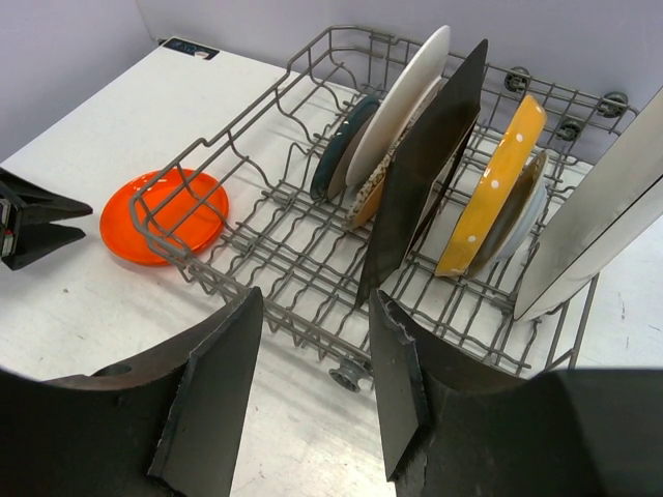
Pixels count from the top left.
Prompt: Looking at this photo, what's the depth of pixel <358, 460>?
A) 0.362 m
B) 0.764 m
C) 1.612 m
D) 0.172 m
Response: A

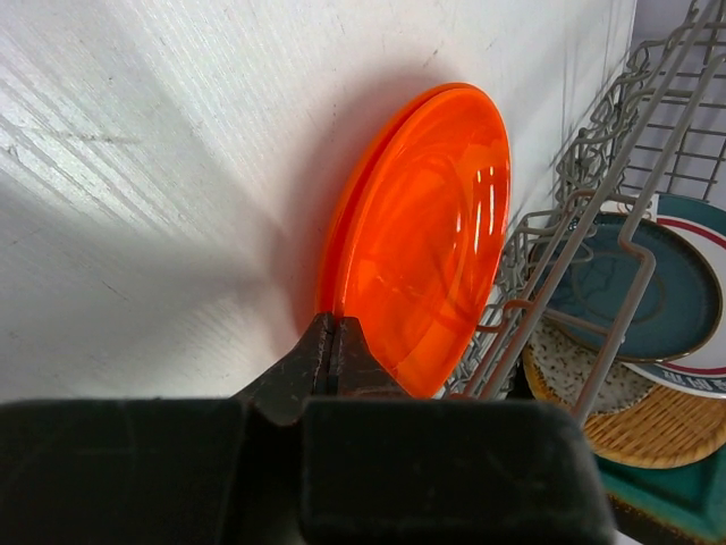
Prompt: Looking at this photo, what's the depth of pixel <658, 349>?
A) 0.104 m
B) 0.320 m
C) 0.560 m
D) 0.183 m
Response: B

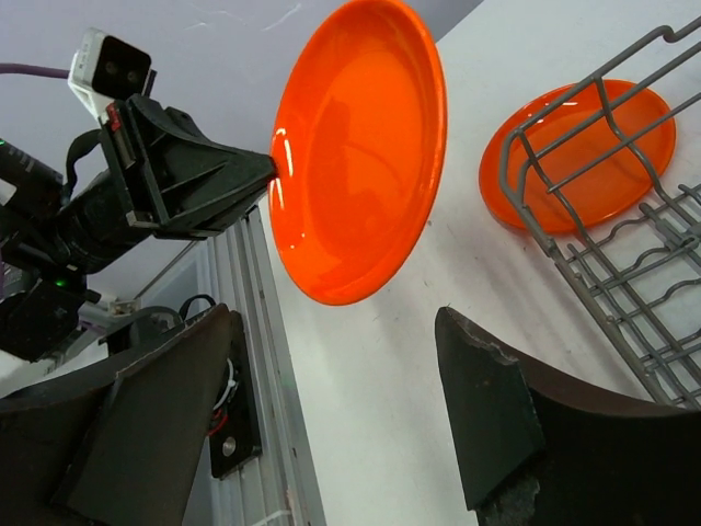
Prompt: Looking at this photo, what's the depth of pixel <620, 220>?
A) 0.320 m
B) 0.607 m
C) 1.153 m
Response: A

